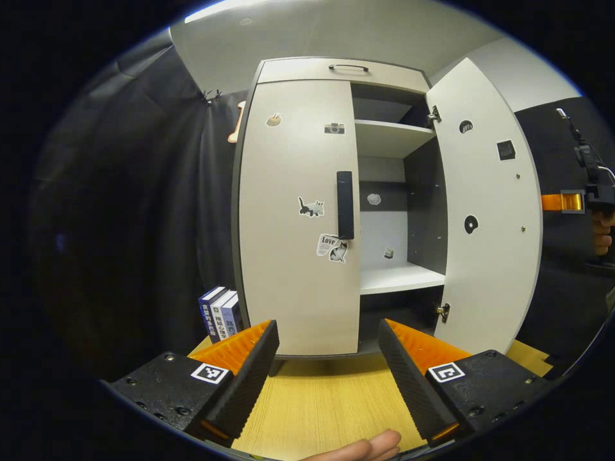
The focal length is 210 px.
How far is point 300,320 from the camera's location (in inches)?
16.45

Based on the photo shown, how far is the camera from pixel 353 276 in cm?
40.9

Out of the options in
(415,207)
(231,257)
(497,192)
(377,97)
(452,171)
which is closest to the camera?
(497,192)

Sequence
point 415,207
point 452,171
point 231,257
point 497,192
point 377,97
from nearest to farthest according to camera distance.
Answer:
point 497,192, point 452,171, point 377,97, point 415,207, point 231,257

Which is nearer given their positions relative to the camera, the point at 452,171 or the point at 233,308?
the point at 452,171

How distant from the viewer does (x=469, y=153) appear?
0.957 ft

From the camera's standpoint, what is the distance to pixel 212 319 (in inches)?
19.86

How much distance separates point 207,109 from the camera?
0.845 meters

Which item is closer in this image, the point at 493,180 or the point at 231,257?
the point at 493,180

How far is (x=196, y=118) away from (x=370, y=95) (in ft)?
2.712

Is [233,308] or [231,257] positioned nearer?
[233,308]

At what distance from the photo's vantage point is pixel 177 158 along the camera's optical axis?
2.264 ft

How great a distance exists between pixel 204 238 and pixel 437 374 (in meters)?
0.972

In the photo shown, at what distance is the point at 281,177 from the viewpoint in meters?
0.403

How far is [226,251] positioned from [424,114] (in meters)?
0.958

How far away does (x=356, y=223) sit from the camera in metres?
0.397

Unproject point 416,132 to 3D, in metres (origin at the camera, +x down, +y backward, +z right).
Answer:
(-0.300, -0.429, 0.279)

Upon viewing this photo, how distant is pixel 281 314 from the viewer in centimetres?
41.7

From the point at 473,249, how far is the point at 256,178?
479 mm

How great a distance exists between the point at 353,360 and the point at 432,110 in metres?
0.874

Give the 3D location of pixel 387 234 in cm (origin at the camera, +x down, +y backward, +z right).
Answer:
(1.4, -69.9, 29.0)

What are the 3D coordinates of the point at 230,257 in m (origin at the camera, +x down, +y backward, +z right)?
(0.133, -0.870, -0.349)

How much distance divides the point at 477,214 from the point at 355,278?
0.977 ft
